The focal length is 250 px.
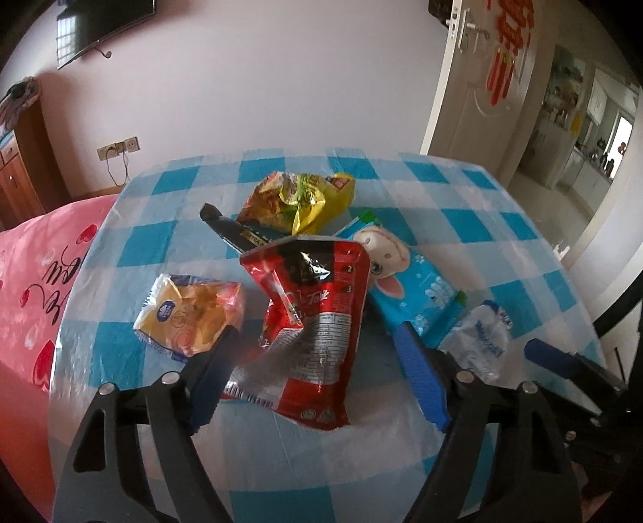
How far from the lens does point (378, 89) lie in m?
1.028

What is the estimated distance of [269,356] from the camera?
115mm

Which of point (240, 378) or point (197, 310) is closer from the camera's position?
point (240, 378)

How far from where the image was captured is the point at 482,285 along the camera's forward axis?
189 mm

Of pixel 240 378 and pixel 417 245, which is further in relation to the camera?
pixel 417 245

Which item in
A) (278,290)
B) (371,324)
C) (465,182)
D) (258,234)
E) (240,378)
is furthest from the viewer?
(465,182)

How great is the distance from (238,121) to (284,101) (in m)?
0.265

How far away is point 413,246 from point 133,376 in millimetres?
249

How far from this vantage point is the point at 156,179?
261 mm

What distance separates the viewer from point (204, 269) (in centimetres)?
18.0

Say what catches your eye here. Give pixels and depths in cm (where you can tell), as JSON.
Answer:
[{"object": "blue cartoon packet", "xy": [409, 285], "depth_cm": 15.0}, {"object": "crumpled red packet", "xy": [318, 321], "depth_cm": 12.5}, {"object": "yellow-green bag", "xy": [297, 200], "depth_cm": 19.2}, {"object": "door", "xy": [478, 80], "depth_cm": 66.5}, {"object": "orange-yellow snack packet", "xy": [189, 318], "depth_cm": 14.1}, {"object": "pink bedspread", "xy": [32, 282]}]

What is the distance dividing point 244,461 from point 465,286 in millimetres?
211

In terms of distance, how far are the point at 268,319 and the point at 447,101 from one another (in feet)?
3.446

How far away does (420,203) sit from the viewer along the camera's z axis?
0.847ft

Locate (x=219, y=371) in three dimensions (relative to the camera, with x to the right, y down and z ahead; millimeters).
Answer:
(-38, 42, 85)

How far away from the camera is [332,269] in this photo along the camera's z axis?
13.8cm

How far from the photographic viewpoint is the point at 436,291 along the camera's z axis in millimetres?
147

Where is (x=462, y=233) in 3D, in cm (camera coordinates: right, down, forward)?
(15.5, -3.1, 23.2)
